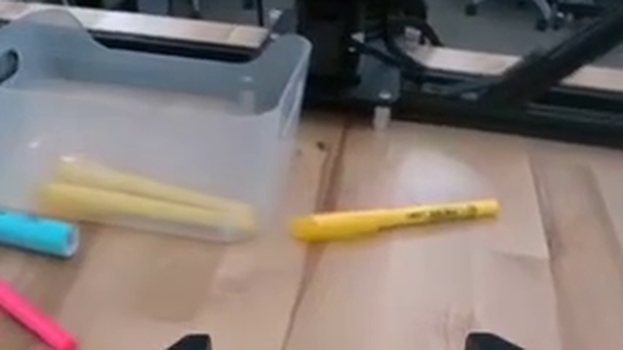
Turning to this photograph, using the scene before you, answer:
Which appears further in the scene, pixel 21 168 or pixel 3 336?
pixel 21 168

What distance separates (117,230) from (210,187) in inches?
2.52

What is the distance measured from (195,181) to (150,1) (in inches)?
76.23

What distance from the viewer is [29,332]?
11.96 inches

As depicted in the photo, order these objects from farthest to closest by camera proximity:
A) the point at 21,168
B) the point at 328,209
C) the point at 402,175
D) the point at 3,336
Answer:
the point at 402,175, the point at 328,209, the point at 21,168, the point at 3,336

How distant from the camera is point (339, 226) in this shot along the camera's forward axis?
387mm

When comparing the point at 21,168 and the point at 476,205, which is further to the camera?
the point at 476,205

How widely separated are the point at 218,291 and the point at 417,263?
11.5 cm

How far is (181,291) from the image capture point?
33.9cm

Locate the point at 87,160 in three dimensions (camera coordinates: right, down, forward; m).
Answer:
(-0.125, -0.008, 0.368)

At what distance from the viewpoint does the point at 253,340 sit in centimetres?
31.2

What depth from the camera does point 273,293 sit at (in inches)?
13.52

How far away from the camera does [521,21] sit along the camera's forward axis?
3651 millimetres

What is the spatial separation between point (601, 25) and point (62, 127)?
37.2 cm

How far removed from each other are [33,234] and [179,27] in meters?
0.387

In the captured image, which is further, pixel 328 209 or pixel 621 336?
pixel 328 209

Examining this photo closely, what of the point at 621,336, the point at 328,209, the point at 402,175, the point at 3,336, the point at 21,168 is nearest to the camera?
the point at 3,336

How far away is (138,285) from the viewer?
34.0 centimetres

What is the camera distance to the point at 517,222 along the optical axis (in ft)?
1.385

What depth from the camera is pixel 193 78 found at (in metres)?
0.491

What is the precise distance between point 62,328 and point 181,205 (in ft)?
0.328

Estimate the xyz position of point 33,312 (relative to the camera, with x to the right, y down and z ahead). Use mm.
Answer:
(-133, 66, 307)

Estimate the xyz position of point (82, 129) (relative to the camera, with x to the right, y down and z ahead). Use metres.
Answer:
(-0.124, -0.024, 0.361)
